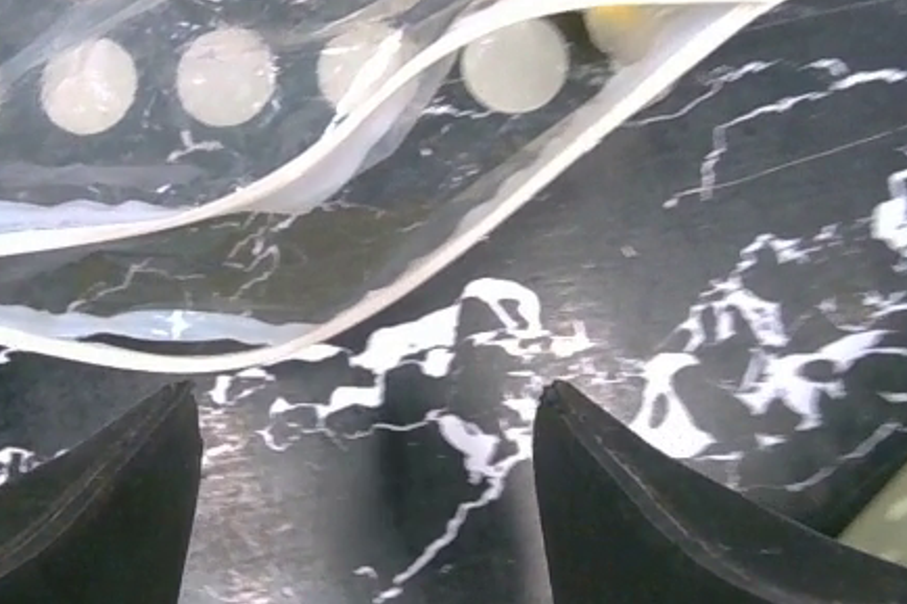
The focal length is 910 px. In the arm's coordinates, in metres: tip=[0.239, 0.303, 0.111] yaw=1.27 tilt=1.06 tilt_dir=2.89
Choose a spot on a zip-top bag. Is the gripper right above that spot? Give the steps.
Zip-top bag: at (115, 138)
Going straight down, the gripper lands at: (374, 415)
Offset right in the picture ≈ -0.075 m
Offset up in the picture ≈ 0.080 m
Picture right, in the arm's axes = (cos(yaw), sin(yaw)) = (cos(1.27), sin(1.27)) = (0.296, 0.955)
Picture up, in the arm's axes = (-sin(yaw), cos(yaw)) = (-0.955, 0.296)
Move = offset right × picture right + offset up × picture up = -0.075 × (0.296, 0.955) + 0.080 × (-0.955, 0.296) = (-0.099, -0.048) m
Goal = tip + move = (0.239, 0.303) + (-0.099, -0.048) = (0.140, 0.255) m
Length of the move = √((-0.099)² + (-0.048)²) = 0.110 m
Lined up (within 0.02 m)? 0.110 ≥ 0.02, so no
